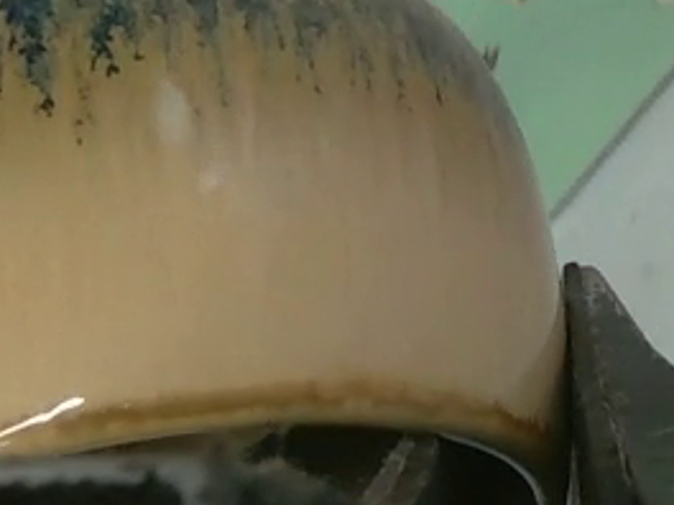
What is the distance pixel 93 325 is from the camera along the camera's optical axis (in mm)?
85

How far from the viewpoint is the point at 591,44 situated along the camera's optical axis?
55.8 centimetres

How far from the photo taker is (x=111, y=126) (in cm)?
9.0

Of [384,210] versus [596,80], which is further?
[596,80]

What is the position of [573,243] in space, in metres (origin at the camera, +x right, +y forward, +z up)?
(0.114, 0.476, 0.004)

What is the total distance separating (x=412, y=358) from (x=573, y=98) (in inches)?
18.51

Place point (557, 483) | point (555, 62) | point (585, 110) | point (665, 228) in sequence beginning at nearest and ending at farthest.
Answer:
point (557, 483), point (665, 228), point (585, 110), point (555, 62)

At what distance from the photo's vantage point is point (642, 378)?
0.10m

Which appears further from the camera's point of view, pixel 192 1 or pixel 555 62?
pixel 555 62

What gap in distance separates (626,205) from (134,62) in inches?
16.39

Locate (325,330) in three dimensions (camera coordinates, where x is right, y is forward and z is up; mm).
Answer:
(-1, 88, -7)

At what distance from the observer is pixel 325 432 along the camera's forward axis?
8.7cm

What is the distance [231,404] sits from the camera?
8.5 centimetres

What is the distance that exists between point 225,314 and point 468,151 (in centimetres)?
3.2

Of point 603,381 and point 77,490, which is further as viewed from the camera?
point 603,381

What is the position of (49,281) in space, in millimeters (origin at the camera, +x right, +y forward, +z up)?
(-23, 86, -2)

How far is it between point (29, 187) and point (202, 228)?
0.01m

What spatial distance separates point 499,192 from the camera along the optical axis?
105mm

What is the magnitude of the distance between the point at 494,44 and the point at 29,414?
53.7cm

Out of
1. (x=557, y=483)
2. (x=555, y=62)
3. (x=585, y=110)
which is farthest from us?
(x=555, y=62)

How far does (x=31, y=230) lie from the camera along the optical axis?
3.43 inches

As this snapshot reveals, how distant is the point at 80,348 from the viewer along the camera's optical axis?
8.4cm

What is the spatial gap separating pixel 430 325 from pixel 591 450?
0.74 inches
